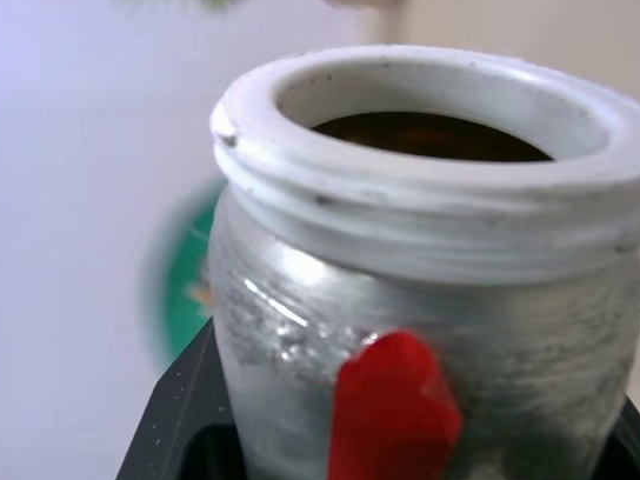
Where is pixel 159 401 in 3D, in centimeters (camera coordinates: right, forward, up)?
(-2.2, 6.4, -2.2)

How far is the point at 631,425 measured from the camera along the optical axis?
0.06 metres

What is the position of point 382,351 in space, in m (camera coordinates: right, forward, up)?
(0.008, 0.057, -0.014)

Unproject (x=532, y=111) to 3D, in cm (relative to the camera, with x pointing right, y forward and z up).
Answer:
(3.4, 7.3, 2.1)

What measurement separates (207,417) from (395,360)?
25 mm

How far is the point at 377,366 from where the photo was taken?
0.05 meters

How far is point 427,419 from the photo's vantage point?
0.163ft

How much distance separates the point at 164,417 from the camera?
0.06m

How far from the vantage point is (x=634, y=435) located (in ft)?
0.20

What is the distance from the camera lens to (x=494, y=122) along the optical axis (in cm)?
7.5

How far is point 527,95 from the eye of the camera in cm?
7.1

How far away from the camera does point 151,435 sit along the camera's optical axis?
2.39 inches

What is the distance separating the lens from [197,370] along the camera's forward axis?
0.06 m
